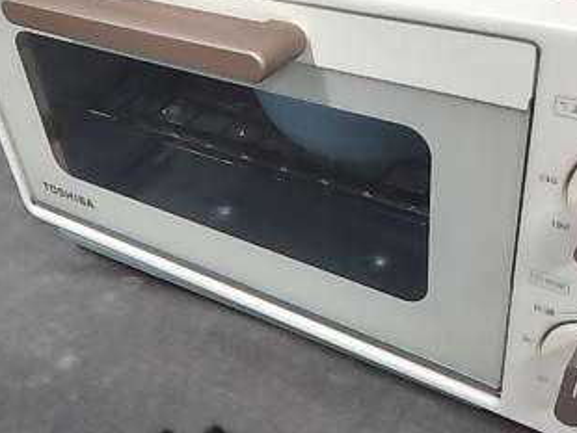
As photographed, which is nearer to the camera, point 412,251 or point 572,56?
point 572,56

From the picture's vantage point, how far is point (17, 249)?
1.708 ft

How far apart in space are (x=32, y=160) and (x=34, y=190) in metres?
0.025

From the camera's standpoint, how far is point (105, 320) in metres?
0.465

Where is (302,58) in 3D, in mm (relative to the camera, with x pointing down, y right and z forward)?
(-57, 5, 309)

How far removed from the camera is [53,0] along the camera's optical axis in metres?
0.341

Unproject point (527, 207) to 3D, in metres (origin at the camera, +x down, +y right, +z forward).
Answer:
(-0.003, 0.079, 0.293)

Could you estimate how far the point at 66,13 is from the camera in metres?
0.331

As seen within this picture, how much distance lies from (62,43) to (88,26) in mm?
66

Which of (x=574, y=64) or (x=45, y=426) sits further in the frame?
(x=45, y=426)

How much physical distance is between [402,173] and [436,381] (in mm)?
107

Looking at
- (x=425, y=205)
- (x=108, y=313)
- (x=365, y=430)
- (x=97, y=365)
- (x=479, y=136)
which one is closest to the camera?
(x=479, y=136)

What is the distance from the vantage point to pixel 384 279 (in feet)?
1.186

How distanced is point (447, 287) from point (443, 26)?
0.368 ft

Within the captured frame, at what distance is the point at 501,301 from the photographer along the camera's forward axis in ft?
1.075

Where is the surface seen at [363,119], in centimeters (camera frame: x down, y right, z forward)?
(-3.5, 2.7, 31.6)

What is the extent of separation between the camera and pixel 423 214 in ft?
1.074

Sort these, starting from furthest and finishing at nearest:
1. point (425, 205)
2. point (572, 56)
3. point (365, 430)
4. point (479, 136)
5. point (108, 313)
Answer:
point (108, 313), point (365, 430), point (425, 205), point (479, 136), point (572, 56)

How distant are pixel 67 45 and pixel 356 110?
0.155m

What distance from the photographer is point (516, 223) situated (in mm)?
302

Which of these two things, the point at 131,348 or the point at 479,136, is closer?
the point at 479,136

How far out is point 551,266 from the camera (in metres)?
0.302

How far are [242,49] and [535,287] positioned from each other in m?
0.134
